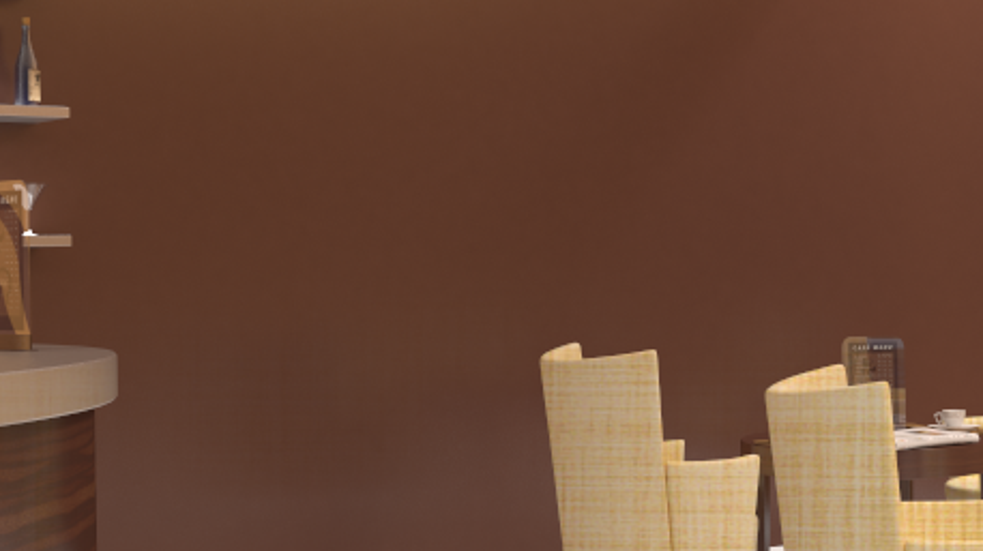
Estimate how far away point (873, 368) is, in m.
6.395
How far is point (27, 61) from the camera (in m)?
6.255
